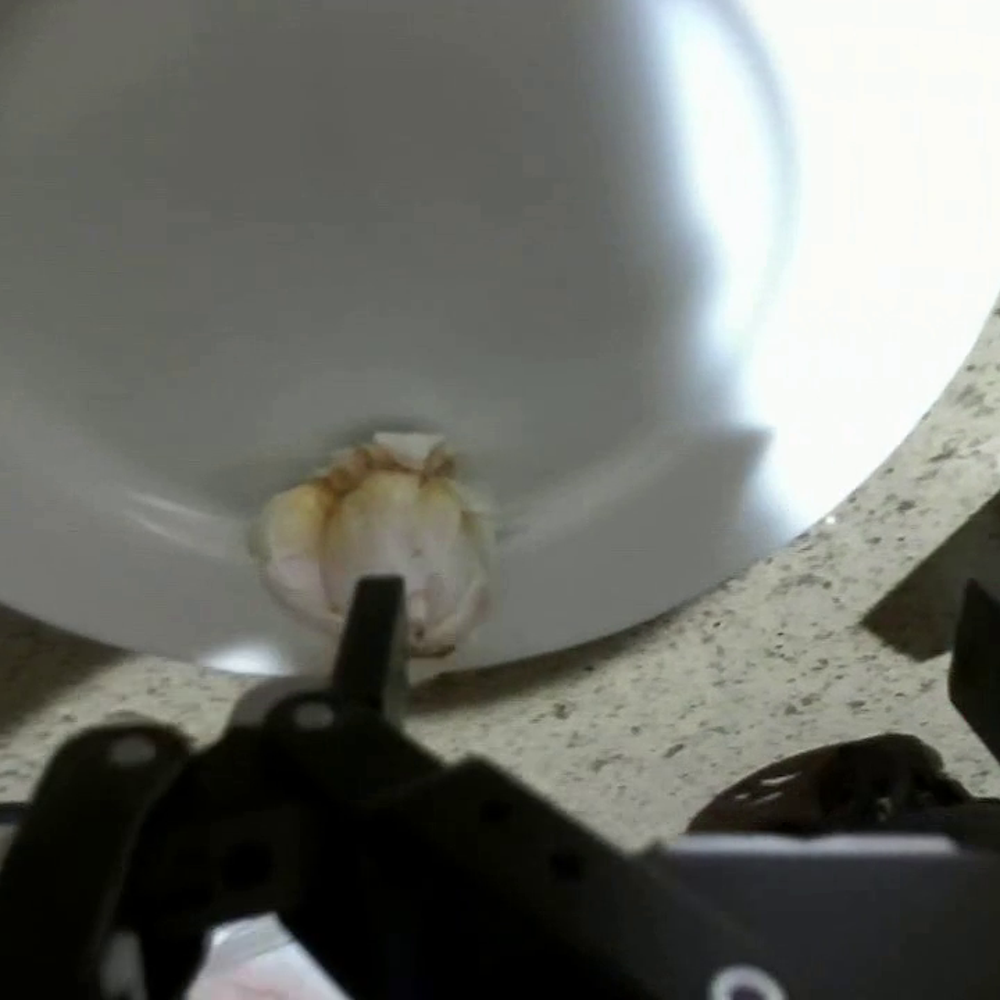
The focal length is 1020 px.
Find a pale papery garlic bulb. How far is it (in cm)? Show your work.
Position in the image: (384, 529)
Edges: (323, 465), (452, 652)
Span in the image = √((452 − 323)² + (652 − 465)²) = 227 px
True span ≈ 4.8 cm
Distance = focal length × true span / span in the image = 1020 × 4.8 / 227 = 21.6 cm
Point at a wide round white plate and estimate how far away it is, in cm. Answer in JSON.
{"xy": [368, 252], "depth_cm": 18.1}
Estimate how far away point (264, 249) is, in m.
0.177
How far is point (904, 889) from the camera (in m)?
0.091
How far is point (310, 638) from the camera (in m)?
0.244
